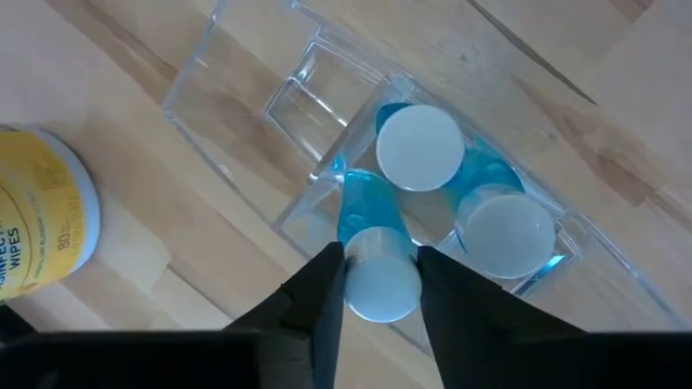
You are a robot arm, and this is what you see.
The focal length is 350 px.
Mirror this picture across its vertical midline: is the yellow canister now right or left of centre?
A) left
B) right
Answer: B
If they were matching objects, which would take up fewer pixels in this wrist-camera shot, the white cap at (418, 136) or the yellow canister?
A) the white cap
B) the yellow canister
Answer: B
With the camera looking straight north, which compass direction, west or east, leads from the white cap at (418, 136) toward the yellow canister?
A) west
B) east
Answer: A
Towing the white cap at (418, 136) and the yellow canister away from the lens together, is the white cap at (418, 136) the trailing one?
A) no
B) yes
Answer: B
